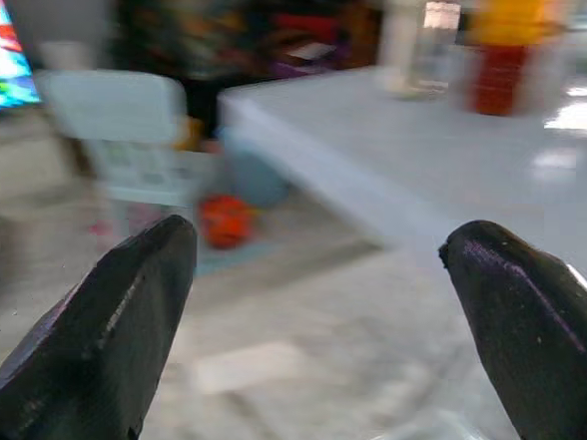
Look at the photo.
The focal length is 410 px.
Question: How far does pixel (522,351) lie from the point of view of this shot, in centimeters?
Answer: Pixel (522,351) sits about 7.3 cm away.

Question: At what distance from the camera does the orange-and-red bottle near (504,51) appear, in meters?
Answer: 0.365 m or so.

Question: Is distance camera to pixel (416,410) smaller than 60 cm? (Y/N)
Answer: N.

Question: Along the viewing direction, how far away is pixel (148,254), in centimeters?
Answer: About 7.5 cm.

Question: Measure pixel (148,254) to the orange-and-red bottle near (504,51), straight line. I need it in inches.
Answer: Estimated: 15.6 in.

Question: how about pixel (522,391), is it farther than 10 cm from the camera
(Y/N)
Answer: N.

